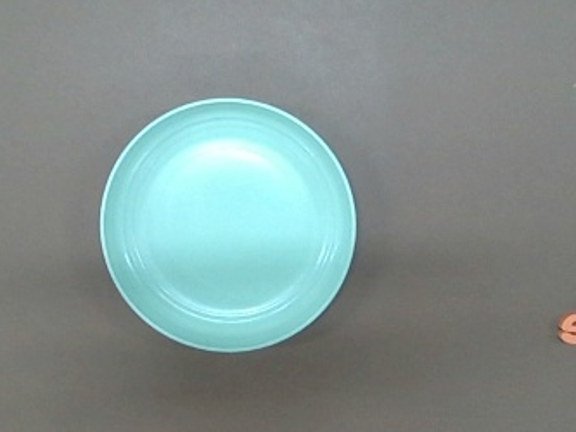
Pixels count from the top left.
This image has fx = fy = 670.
(1) Based on this photo, what's the distance between the point at (372, 189) and the point at (445, 394)? Use mm. A rough figure will do. Answer in JSON.
Solution: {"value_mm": 181}
(2) Give me the depth of the point at (516, 294). Use mm. A rough figure will do. Answer in JSON.
Solution: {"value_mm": 553}
(3) How far does the camera sit from the point at (490, 113)? Use mm. A rough figure will do. Answer in JSON.
Solution: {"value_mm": 535}
(4) How far off is the point at (313, 40) from whoever took this picture? Use mm. A rough figure will do. Answer in JSON.
Solution: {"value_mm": 523}
